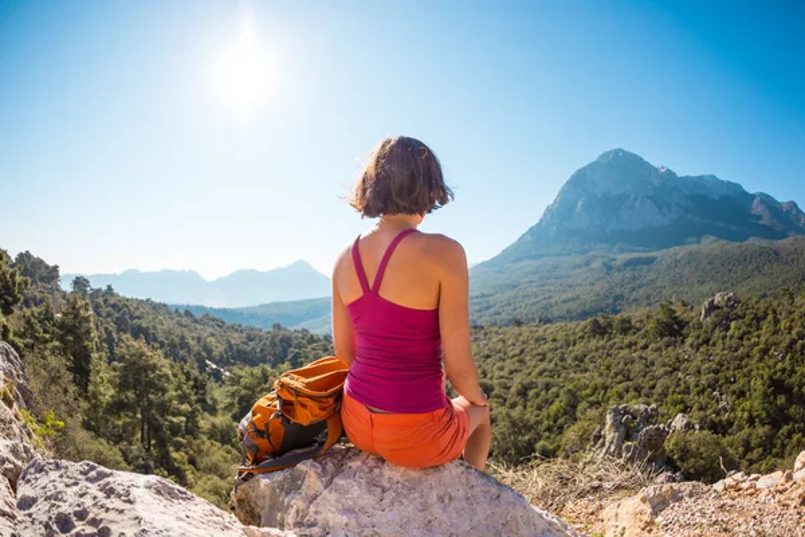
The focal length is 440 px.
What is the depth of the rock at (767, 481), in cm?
402.3
